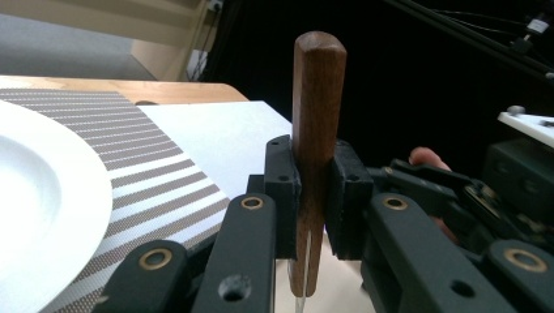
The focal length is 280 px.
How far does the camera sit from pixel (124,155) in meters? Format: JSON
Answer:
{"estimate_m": 0.298}
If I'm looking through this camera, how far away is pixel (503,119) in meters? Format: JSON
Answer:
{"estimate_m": 0.164}
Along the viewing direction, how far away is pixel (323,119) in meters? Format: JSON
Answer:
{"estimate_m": 0.082}
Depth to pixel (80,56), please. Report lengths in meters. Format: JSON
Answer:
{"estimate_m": 1.808}
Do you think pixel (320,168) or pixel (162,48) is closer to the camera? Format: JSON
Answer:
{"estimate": "pixel (320,168)"}
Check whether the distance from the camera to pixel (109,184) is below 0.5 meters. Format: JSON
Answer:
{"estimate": true}
